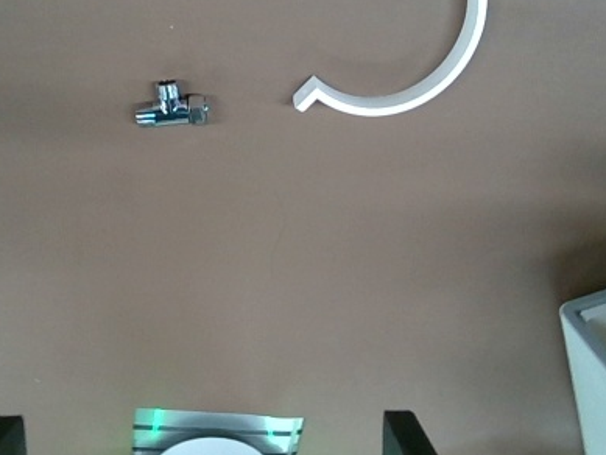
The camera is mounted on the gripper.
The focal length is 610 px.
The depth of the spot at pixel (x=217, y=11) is 461 millimeters.
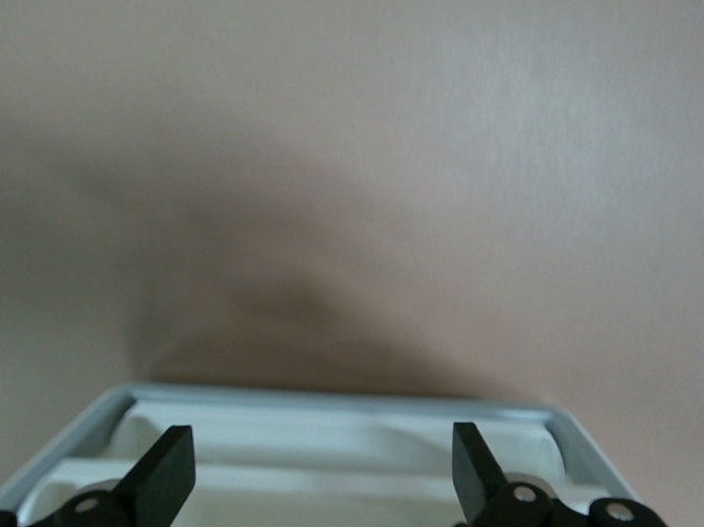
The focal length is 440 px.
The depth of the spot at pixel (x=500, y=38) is 219 millimeters.
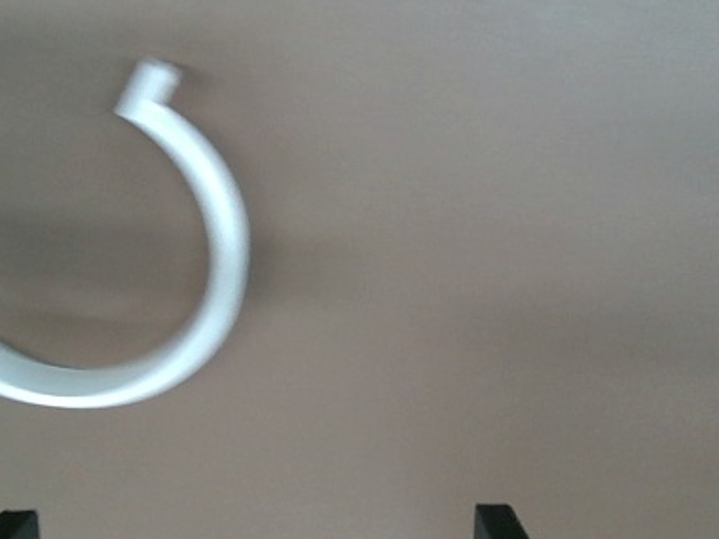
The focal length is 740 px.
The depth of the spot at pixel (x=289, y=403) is 391 millimeters.
